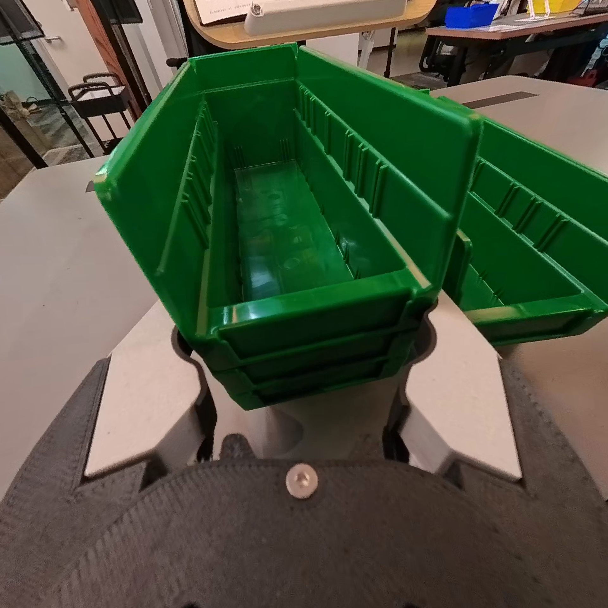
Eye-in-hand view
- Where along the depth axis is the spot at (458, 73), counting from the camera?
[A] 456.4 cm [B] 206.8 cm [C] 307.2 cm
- B
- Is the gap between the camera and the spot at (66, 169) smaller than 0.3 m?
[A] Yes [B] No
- B
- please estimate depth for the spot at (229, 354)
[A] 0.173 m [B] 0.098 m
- B
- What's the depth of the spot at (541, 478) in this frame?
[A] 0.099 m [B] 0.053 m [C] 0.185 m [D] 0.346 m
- B
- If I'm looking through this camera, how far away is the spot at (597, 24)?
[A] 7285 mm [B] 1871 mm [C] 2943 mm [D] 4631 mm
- B
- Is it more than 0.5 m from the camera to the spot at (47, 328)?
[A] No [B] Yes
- A
